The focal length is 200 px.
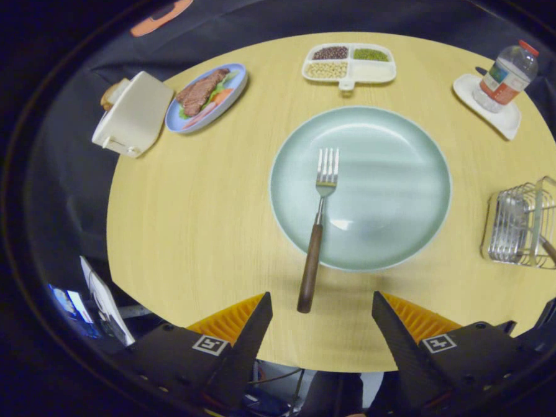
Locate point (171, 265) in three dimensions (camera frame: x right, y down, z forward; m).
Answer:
(-0.192, 0.108, 0.296)

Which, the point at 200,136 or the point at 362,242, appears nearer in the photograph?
the point at 362,242

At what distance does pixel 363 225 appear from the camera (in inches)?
7.91

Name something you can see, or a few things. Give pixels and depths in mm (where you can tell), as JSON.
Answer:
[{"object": "white coaster", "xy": [505, 122]}, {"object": "pale green plate", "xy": [396, 168], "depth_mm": 195}, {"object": "round wooden table", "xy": [191, 218], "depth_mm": 288}, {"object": "wire cutlery holder", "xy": [527, 224]}, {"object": "water bottle", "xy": [507, 76]}]

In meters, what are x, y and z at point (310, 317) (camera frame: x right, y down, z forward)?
(0.030, 0.152, 0.206)

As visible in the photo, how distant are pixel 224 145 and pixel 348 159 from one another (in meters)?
0.189

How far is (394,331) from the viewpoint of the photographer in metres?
0.077

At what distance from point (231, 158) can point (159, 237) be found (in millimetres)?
208

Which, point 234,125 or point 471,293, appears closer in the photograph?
point 471,293

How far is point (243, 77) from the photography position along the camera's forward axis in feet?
0.922

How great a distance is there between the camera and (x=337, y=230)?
0.210 metres

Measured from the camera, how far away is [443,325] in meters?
0.060

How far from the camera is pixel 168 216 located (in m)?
0.311

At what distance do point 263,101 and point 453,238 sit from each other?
35.8 centimetres

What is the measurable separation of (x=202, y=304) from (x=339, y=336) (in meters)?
0.206

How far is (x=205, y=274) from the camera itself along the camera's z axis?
0.873 feet

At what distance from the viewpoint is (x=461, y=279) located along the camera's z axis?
0.143m
